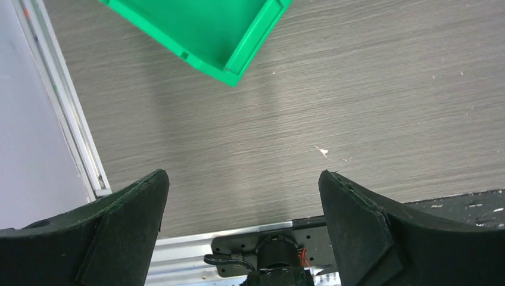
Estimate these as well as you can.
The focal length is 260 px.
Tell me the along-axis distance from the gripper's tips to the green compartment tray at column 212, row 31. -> 23.2cm
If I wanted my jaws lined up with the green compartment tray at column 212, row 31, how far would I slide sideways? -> 4.5cm left
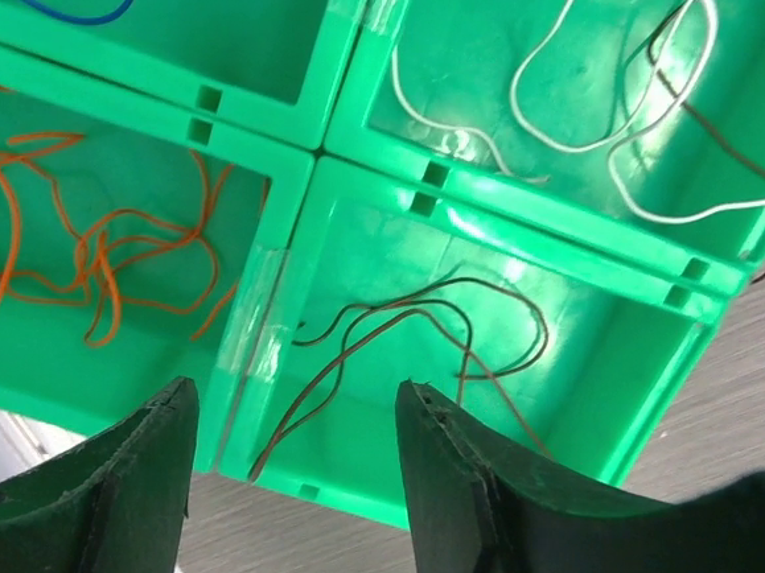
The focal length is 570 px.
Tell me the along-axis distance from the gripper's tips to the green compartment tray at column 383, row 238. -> 11.0cm
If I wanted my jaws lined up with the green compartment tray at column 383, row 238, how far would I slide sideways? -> 3.4cm right
